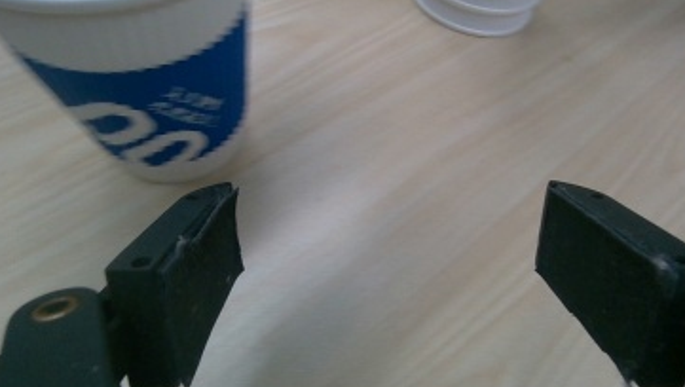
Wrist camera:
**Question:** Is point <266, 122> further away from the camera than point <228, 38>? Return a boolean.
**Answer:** True

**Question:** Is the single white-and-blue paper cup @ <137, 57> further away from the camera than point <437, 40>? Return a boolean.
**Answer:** False

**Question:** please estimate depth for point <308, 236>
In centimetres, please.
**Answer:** I'd say 16.4 cm.

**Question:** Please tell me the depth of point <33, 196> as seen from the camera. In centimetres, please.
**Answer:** 16.0 cm or so.

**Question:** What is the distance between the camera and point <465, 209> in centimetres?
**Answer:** Roughly 17.6 cm.

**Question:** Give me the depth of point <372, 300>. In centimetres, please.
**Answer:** Roughly 15.4 cm from the viewpoint.

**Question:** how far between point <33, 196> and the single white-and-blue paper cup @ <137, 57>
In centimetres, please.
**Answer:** 9.4 cm or so.

